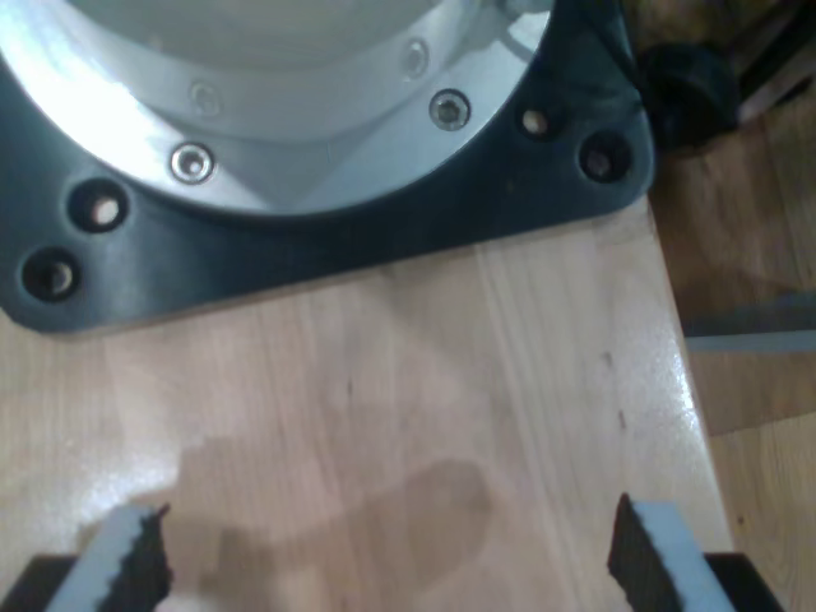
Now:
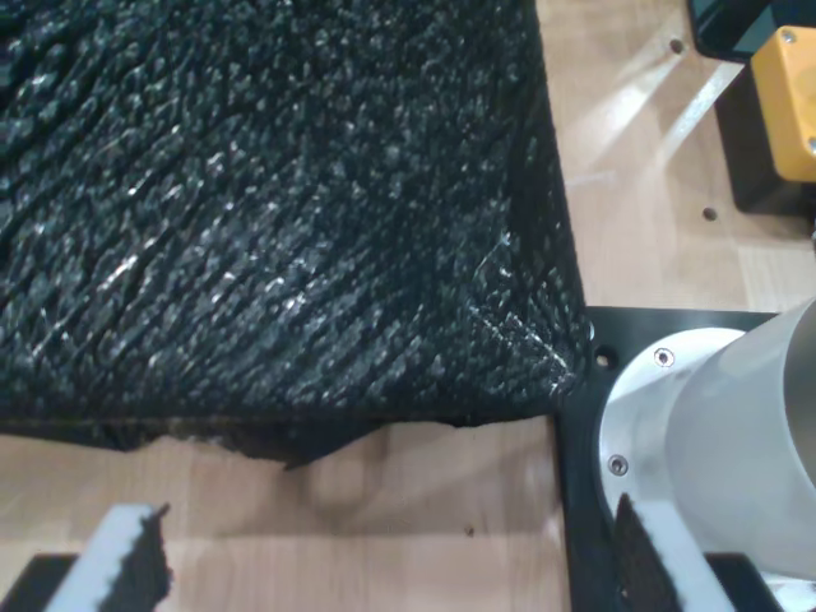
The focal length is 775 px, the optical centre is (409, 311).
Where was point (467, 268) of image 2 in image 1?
out of view
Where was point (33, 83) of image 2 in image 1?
out of view
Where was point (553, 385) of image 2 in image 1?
out of view
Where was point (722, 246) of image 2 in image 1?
out of view
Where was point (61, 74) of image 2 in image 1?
out of view
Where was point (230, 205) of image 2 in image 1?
out of view
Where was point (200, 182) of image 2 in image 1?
out of view
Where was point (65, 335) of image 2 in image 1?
out of view
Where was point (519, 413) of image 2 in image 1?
out of view
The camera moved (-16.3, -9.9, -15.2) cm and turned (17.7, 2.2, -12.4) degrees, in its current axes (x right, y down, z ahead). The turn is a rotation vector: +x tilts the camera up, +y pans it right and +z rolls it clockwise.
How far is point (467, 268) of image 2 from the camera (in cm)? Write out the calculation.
Same point in image 1: out of view, so can't triangulate
Depth ~ 24.9 cm
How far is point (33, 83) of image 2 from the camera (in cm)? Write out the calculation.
Same point in image 1: out of view, so can't triangulate
Depth ~ 24.5 cm
